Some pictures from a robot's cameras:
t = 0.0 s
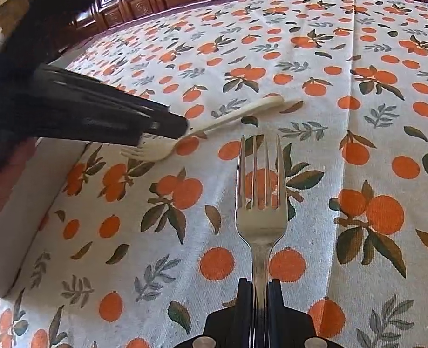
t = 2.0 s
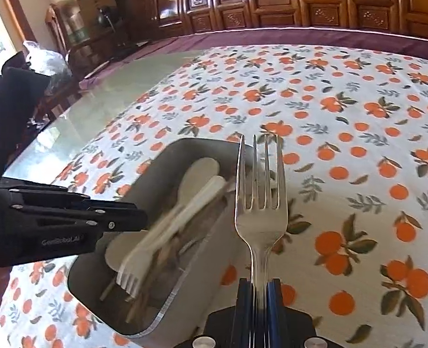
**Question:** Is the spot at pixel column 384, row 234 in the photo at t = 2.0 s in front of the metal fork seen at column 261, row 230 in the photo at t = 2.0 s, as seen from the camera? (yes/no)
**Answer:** No.

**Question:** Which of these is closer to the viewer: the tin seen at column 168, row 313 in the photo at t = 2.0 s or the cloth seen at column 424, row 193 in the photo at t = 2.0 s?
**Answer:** tin

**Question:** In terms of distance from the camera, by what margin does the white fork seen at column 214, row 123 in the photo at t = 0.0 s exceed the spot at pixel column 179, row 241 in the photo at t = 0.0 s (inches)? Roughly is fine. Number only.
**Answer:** 3

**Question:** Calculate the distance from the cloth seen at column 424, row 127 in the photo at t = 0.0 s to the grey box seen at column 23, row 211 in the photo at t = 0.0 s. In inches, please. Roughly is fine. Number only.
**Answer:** 14

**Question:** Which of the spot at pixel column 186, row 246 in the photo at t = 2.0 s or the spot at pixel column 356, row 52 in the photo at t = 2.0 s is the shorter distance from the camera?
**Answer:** spot at pixel column 186, row 246 in the photo at t = 2.0 s

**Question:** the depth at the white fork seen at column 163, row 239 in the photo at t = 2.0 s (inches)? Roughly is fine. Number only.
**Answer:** 11

